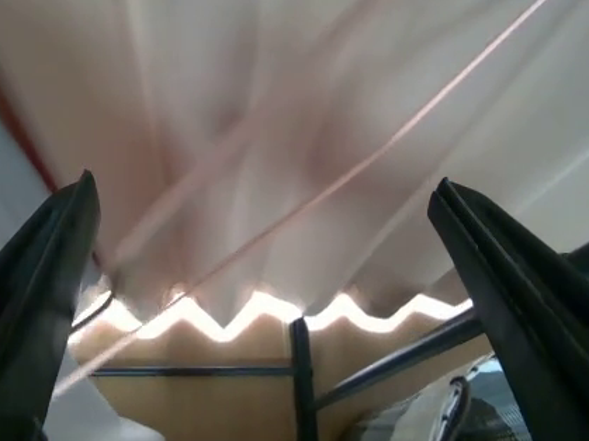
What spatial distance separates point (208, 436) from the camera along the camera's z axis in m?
0.89

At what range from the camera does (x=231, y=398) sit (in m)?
0.92

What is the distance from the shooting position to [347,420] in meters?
0.94

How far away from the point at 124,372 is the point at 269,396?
0.983 feet

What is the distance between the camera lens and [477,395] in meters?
0.77

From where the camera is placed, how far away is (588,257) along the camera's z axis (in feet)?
0.91

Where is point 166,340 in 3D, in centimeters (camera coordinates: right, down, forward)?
(-26.8, 25.3, 93.6)

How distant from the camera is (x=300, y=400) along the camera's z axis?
95.2 centimetres

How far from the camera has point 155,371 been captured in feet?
2.98

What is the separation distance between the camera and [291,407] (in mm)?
947

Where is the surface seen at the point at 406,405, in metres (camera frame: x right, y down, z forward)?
(0.170, 0.285, 0.733)

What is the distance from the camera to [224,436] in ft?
2.93

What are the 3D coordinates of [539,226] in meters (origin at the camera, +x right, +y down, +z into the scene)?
(0.345, 0.009, 0.699)
